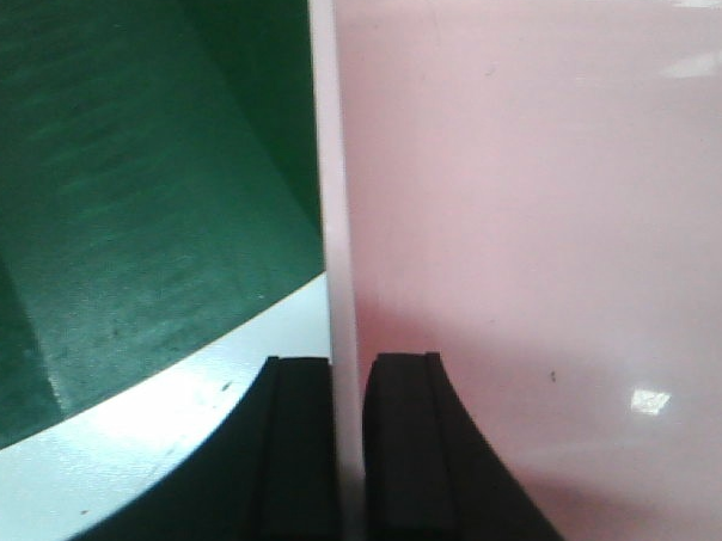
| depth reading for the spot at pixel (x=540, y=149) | 0.181 meters |
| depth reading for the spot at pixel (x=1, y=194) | 0.329 meters |
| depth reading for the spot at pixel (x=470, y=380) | 0.179 meters |
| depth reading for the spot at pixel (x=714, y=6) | 0.199 meters |
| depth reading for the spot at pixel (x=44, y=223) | 0.330 meters |
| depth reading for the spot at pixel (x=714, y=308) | 0.182 meters |
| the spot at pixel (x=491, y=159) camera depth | 0.180 meters |
